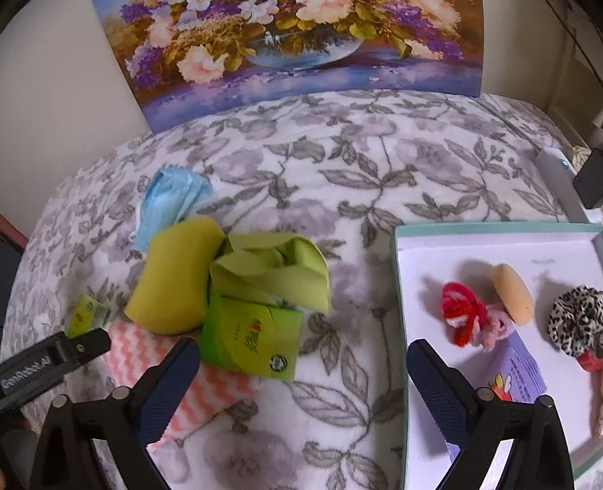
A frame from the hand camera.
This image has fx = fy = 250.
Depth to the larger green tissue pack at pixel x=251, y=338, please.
14.5 centimeters
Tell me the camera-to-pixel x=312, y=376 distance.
15.5 centimeters
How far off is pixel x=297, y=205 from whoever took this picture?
23.1 centimeters
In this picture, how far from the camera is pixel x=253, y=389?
15.0 centimeters
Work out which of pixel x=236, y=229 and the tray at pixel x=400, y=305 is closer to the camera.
the tray at pixel x=400, y=305
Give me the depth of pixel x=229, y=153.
29.6 centimeters
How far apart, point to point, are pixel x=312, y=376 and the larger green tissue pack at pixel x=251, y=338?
5.0 centimeters
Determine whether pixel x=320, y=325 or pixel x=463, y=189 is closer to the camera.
pixel x=320, y=325
